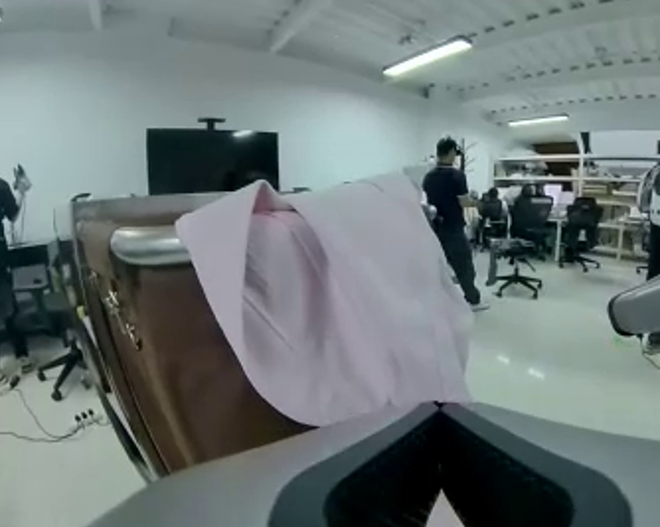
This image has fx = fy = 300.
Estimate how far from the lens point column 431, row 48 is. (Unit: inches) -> Approx. 93 inches.
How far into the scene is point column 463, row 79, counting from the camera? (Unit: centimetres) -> Approx. 380 centimetres.
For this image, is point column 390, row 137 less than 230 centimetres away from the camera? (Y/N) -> N.
